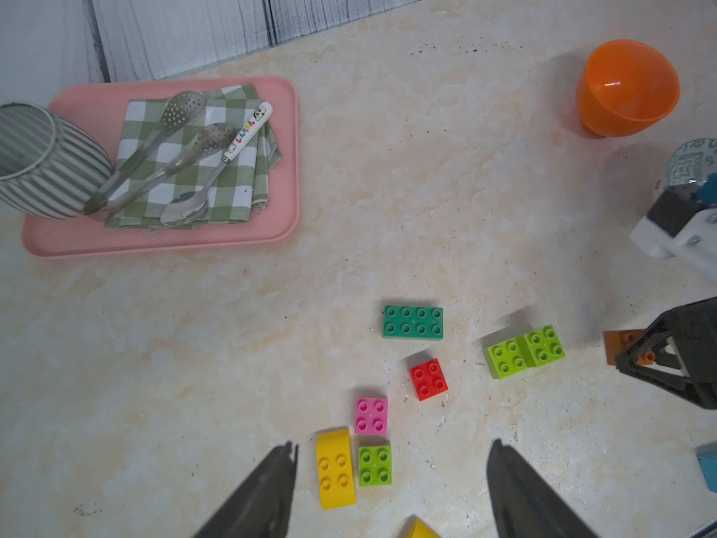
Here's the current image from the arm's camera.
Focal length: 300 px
does point (354,101) sit closer to the lens than point (342,463) does
=> no
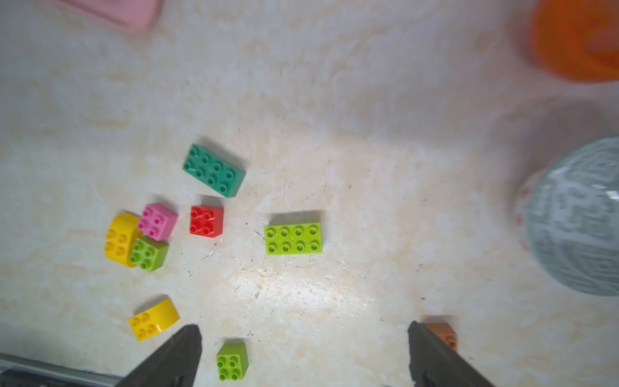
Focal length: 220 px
does point (326,136) sit closer to the lens than point (193,326) does
=> no
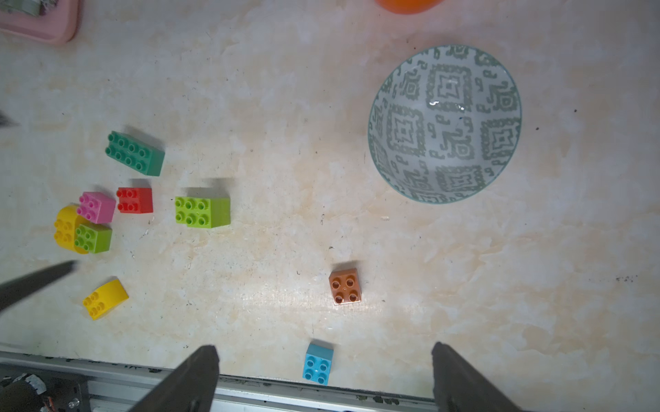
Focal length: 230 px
does point (382,229) sit closer to the lens than point (249,363) does
=> yes
